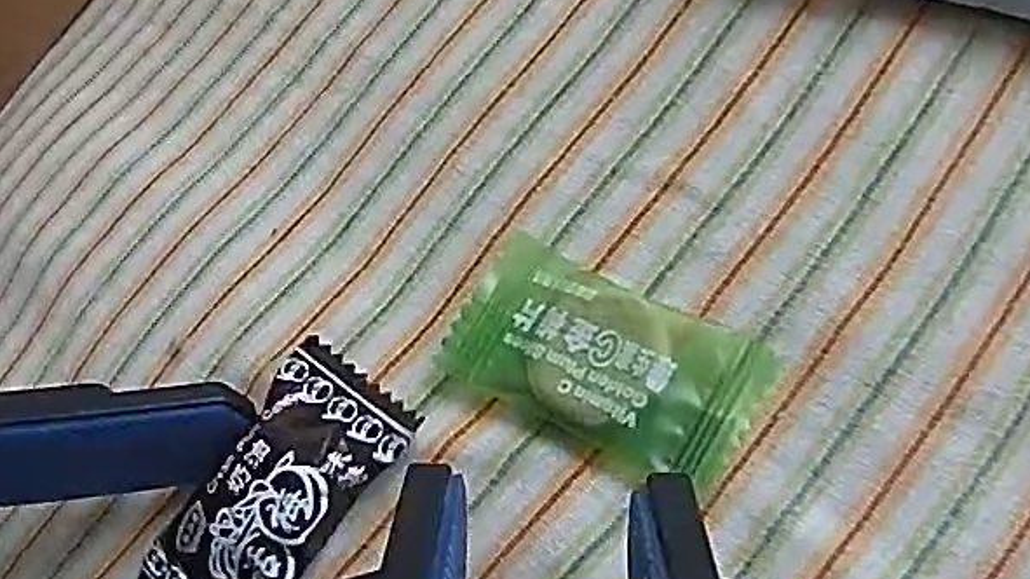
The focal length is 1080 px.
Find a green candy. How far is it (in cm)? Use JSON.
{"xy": [607, 375], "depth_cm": 15.2}
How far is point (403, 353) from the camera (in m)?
0.170
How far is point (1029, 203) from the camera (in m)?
0.140
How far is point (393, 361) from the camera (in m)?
0.170
